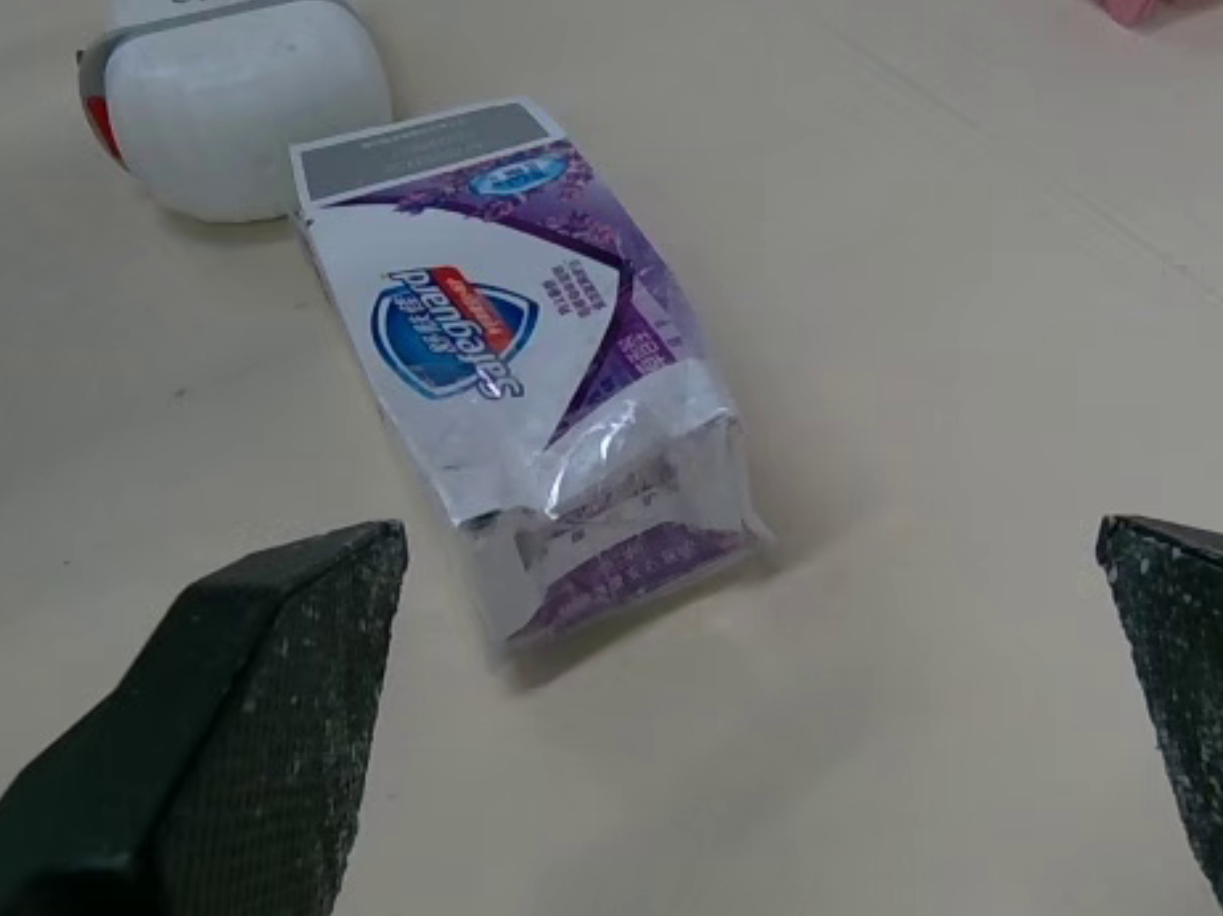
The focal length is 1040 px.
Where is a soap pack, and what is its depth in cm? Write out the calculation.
Location: (536, 366)
Endpoints: (385, 414), (677, 282)
Size in the image = sqrt((677 - 385)^2 + (414 - 282)^2) = 320 px
Actual size ≈ 5.7 cm
Distance = focal length * actual size / size in the image = 1040 * 5.7 / 320 = 18.5 cm
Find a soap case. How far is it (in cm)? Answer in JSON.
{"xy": [231, 62], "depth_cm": 23.6}
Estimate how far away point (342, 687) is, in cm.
8.6
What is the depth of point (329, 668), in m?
0.08
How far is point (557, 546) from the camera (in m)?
0.17
